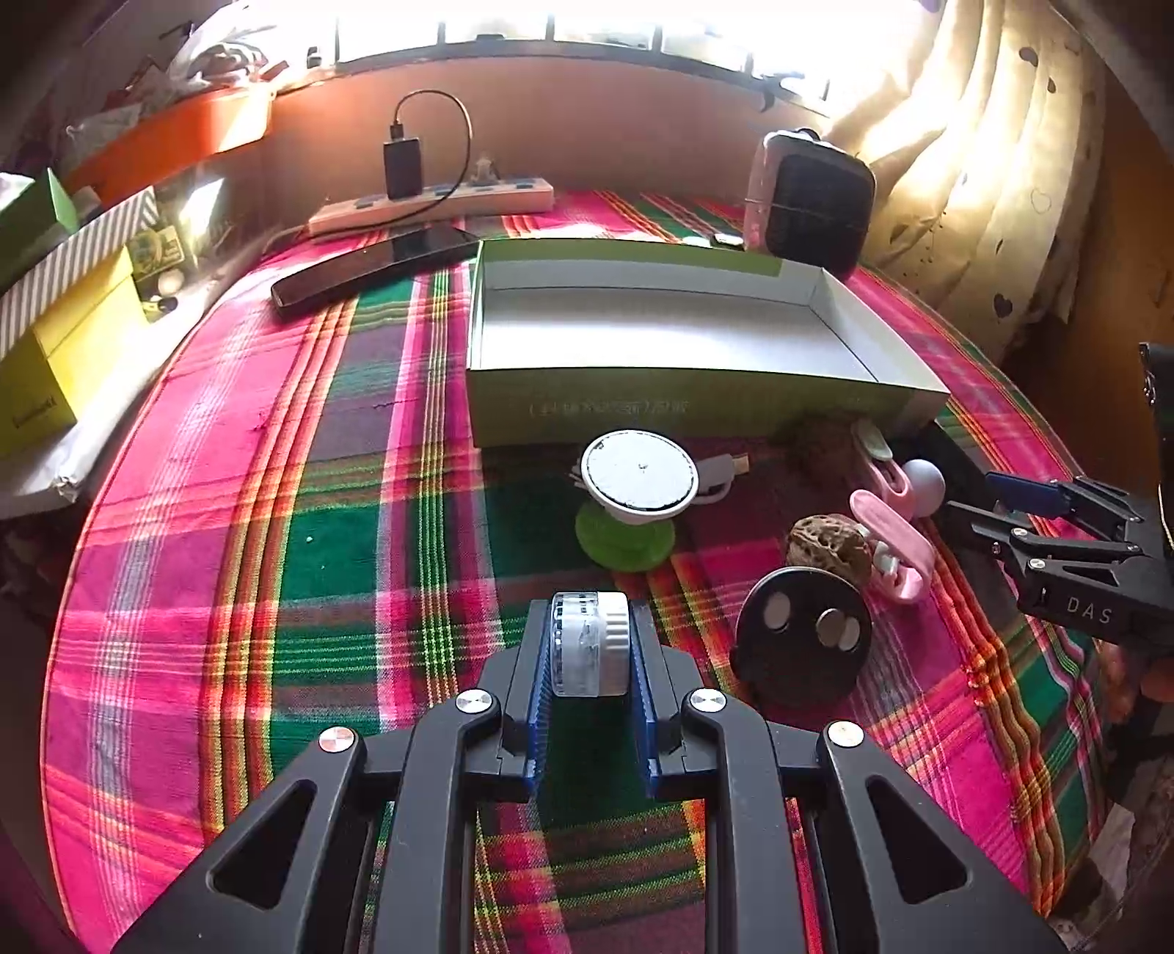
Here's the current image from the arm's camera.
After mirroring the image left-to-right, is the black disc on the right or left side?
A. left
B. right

A. left

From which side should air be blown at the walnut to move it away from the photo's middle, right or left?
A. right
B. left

B. left

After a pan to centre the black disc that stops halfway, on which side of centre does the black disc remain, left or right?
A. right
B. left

A. right

